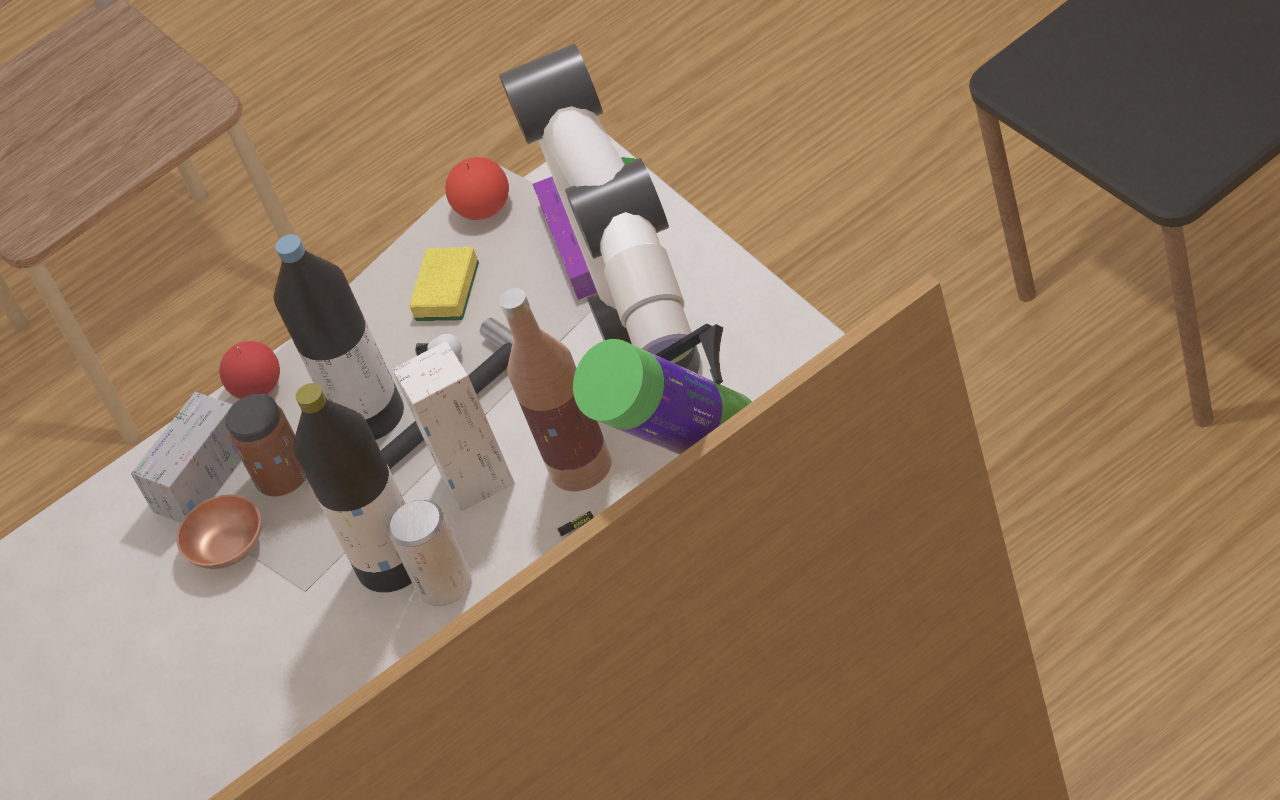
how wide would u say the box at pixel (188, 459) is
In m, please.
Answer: 0.10
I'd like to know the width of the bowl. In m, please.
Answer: 0.10
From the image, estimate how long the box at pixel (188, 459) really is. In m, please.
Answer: 0.14
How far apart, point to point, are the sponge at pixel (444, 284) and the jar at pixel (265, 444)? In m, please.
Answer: 0.34
